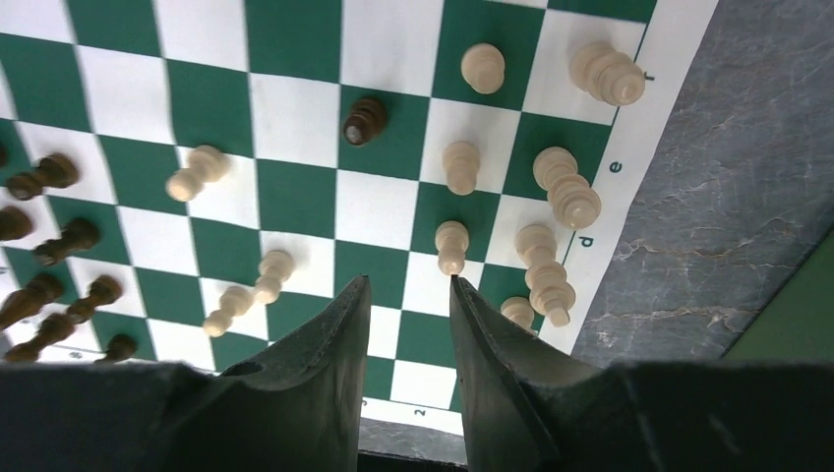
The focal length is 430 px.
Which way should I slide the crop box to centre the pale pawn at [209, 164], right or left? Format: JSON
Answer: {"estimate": "left"}
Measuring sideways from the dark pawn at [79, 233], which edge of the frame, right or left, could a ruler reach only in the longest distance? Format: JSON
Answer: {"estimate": "right"}
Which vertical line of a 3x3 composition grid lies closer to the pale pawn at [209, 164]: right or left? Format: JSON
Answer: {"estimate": "left"}
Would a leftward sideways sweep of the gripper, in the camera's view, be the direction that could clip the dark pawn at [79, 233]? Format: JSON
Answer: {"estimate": "yes"}
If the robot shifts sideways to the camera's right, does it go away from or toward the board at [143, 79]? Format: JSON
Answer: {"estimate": "away from"}
